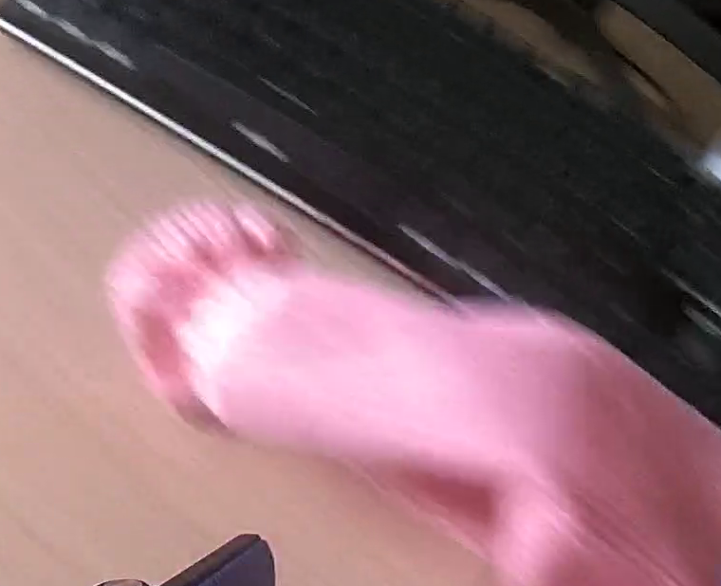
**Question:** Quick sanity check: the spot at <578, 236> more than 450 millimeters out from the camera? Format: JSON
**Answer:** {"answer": false}

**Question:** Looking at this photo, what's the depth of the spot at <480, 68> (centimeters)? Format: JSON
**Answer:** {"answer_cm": 31.2}

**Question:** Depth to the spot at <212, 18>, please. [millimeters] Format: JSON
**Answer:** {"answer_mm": 284}

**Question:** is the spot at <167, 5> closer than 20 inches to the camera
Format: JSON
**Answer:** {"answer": true}

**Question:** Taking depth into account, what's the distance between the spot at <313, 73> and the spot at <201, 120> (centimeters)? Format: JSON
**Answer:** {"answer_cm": 5.4}

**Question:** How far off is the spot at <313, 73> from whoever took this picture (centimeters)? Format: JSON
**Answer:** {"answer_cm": 28.1}

